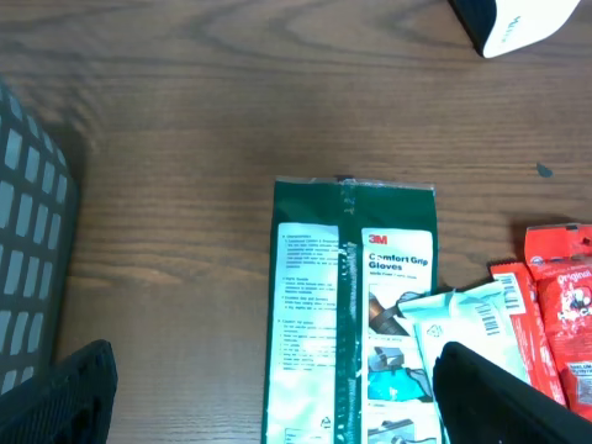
The side offset from the fingertips to the green packet at (355, 244) works out to 6.9 centimetres right.
In the photo, the red packet at (511, 273) is found to the right of the gripper.
To be level with the red packet at (511, 273), the gripper must still advance 19.9 centimetres.
In the pointing direction, the distance still to close between the jaws and the green packet at (355, 244) is 21.6 centimetres.
